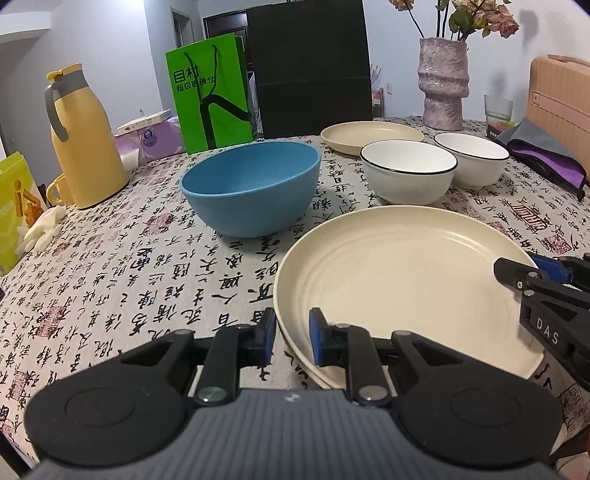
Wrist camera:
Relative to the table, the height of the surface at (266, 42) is 237 millimeters.
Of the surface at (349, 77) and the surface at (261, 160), the surface at (349, 77) is higher.
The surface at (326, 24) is 266 millimeters above the table.
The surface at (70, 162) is 113 millimeters above the table.
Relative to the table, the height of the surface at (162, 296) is 0 millimeters.
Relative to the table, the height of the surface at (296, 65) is 169 millimeters.
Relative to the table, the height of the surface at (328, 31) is 248 millimeters.
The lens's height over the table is 172 millimeters.
